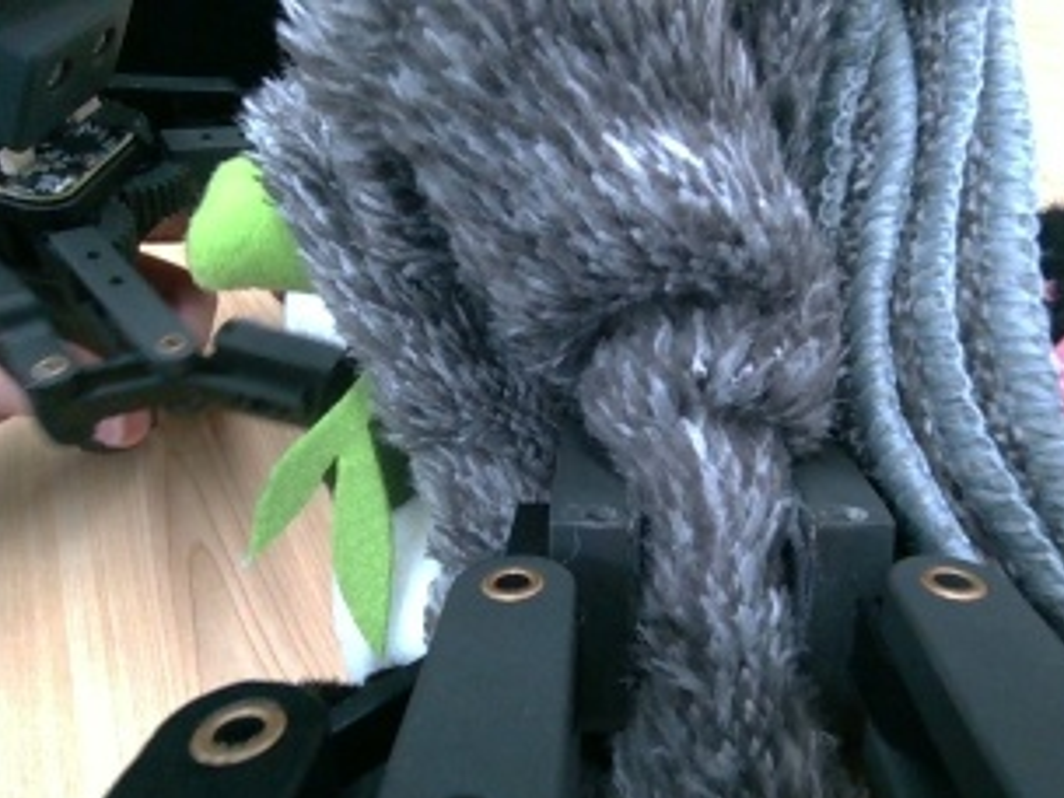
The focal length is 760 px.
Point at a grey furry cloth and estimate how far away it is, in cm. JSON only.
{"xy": [617, 194], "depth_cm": 7.4}
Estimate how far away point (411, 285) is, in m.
0.085
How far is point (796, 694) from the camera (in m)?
0.075
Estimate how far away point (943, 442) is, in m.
0.083
